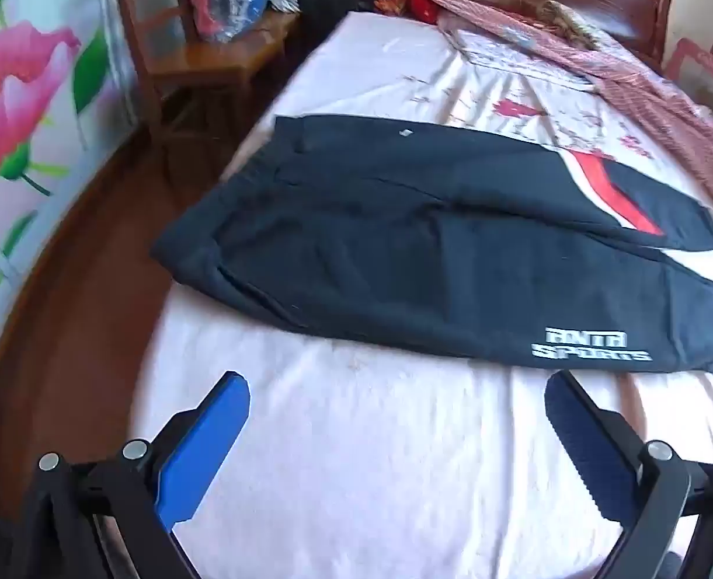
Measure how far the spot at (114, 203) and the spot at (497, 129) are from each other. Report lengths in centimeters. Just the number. 128.1
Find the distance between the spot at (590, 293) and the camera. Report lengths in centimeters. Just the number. 32.2
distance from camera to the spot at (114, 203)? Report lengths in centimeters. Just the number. 109.4
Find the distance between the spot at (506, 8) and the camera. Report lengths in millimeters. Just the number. 1257
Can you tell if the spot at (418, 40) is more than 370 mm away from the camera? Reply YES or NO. YES
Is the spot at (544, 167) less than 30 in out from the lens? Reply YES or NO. YES
